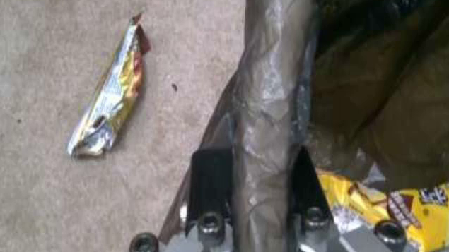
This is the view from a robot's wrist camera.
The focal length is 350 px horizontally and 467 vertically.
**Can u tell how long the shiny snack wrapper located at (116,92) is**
18.6 cm

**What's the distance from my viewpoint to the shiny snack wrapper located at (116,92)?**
48.5 cm

